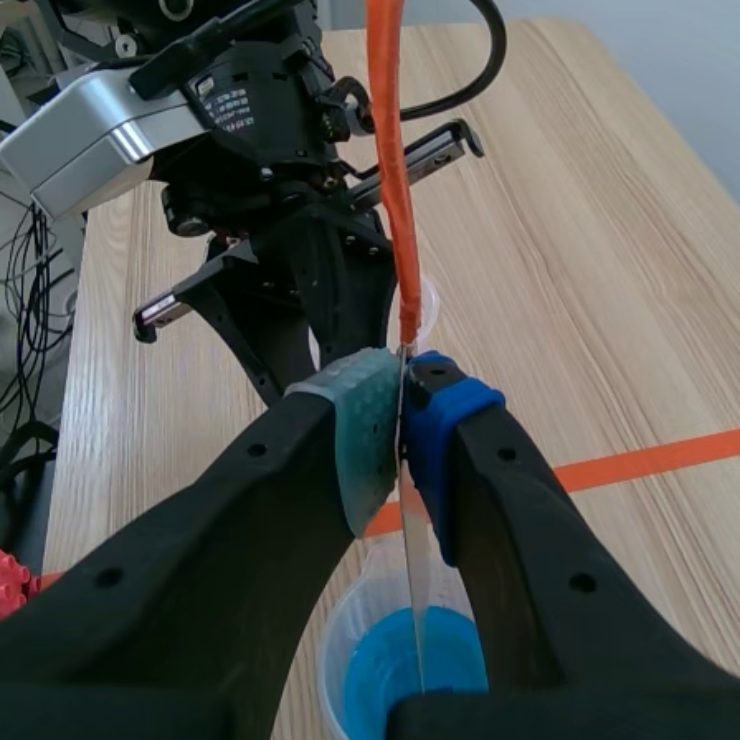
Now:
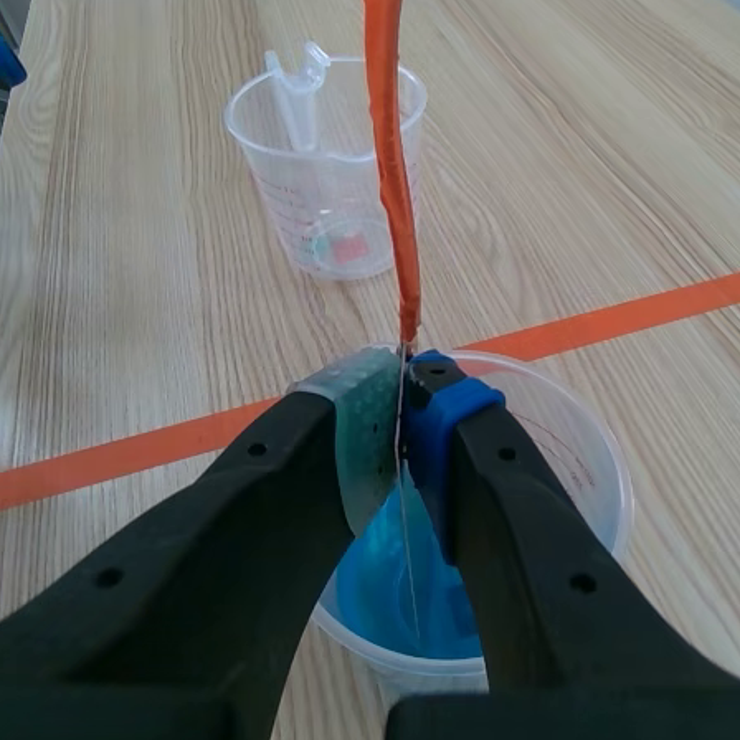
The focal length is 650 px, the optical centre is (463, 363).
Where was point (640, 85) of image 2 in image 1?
[616, 246]
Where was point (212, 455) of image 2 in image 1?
hidden
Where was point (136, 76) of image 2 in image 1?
hidden
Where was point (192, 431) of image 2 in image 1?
hidden
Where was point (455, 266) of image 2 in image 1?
hidden
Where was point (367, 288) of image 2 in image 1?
hidden
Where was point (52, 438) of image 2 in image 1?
hidden
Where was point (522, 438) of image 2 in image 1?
on the gripper
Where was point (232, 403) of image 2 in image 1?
hidden
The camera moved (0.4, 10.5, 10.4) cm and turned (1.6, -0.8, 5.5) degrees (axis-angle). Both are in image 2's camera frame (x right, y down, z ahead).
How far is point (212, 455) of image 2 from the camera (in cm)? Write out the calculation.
In image 1: hidden, so can't triangulate
Depth by eye ≈ 28.2 cm
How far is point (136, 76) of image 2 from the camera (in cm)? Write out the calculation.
In image 1: hidden, so can't triangulate
Depth by eye ≈ 50.9 cm
